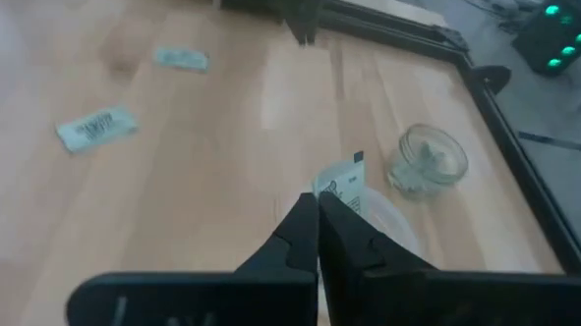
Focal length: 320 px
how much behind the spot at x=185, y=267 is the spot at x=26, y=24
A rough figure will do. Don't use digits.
ten centimetres

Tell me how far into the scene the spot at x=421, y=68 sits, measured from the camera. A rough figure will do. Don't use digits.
fifty-two centimetres

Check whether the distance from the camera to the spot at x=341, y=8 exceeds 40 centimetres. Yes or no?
yes

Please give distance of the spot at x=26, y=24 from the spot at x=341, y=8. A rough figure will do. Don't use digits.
forty-three centimetres

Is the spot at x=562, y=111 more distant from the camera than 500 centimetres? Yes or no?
no

